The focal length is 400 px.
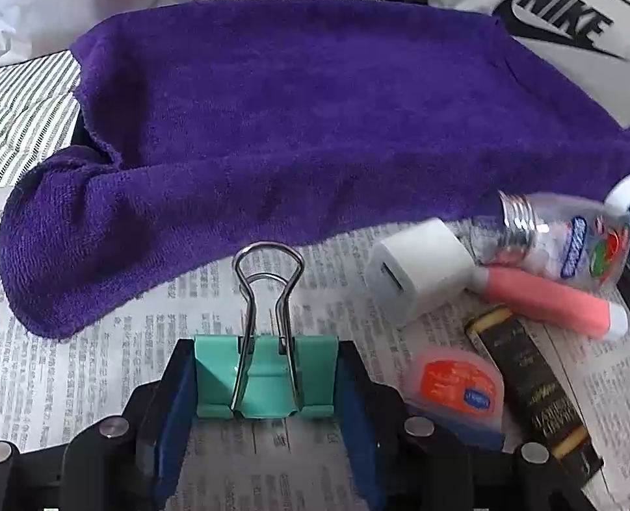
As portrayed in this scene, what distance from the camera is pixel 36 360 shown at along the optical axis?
11.2 cm

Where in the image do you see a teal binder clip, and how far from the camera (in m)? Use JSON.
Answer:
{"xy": [264, 376], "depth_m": 0.108}

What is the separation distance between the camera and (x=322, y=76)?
24.4 centimetres

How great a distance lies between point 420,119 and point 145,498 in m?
0.23

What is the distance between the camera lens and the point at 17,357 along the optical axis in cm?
11.0

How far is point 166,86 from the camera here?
22.1 cm

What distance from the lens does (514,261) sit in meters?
0.15

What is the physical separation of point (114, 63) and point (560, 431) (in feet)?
0.91

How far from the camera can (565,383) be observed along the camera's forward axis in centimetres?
13.2

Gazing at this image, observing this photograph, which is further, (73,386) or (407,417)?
(73,386)

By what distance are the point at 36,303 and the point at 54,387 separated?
30mm

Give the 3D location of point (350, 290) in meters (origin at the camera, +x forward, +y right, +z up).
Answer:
(0.150, 0.014, -0.013)

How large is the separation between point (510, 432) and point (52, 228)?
16.8 cm

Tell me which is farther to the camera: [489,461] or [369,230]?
[369,230]

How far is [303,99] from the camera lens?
8.76 inches

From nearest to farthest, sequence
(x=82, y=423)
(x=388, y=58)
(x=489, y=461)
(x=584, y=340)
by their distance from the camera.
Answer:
(x=489, y=461), (x=82, y=423), (x=584, y=340), (x=388, y=58)

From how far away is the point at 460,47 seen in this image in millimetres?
309

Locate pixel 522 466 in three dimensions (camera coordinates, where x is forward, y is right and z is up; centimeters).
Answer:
(6.4, 4.3, -4.2)
